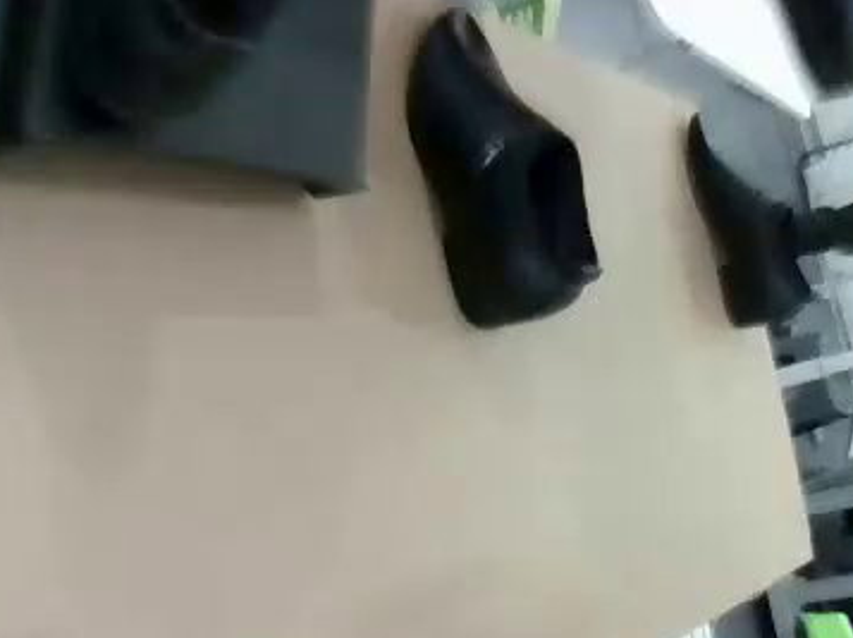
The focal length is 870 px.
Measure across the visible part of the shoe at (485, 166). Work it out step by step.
True span ≈ 11.2 cm
Edge pixels: (428, 182), (573, 142)
Span in pixels = √((573 − 428)² + (182 − 142)²) = 150 px
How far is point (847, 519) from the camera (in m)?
2.81
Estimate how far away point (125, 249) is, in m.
0.43
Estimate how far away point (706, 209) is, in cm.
100.5
